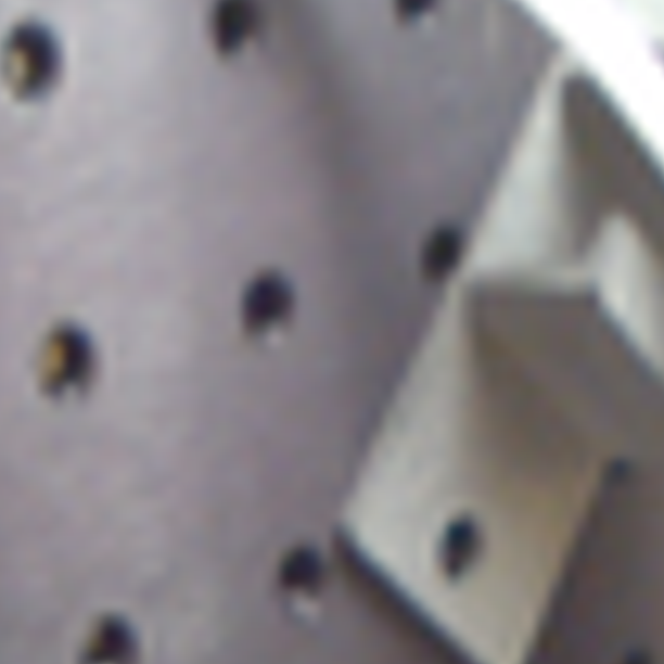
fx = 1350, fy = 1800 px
Question: Checking: how far is the spot at pixel (478, 619) from my camera right now? [cm] Number only.
Answer: 16.8

Question: What's the 3D distance the spot at pixel (478, 478) to the fixture located at (555, 287)? [cm] Number only.
Answer: 2.6

Question: Compute the depth of the spot at pixel (44, 223) in camera coordinates. [cm] Number only.
Answer: 14.2

Question: Find the distance between the spot at pixel (274, 466) and the camera. [cm] Number only.
Answer: 15.7

Question: Give me the range from the camera to the spot at pixel (338, 146). [cm] Number only.
Answer: 15.9

Question: Estimate the distance between the camera and the spot at pixel (542, 402). [cm] Number only.
Answer: 17.2

